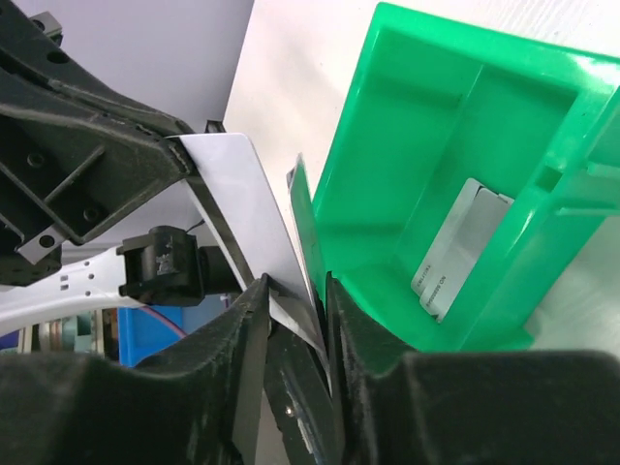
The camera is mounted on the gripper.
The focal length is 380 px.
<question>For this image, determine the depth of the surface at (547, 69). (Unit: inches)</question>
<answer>4.5</answer>
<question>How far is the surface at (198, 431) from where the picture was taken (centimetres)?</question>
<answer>5.6</answer>
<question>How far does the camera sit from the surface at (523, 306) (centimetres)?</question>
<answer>17.9</answer>
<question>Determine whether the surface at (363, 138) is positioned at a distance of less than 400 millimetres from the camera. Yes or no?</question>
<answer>yes</answer>
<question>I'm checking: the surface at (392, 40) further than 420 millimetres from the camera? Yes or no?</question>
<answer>no</answer>
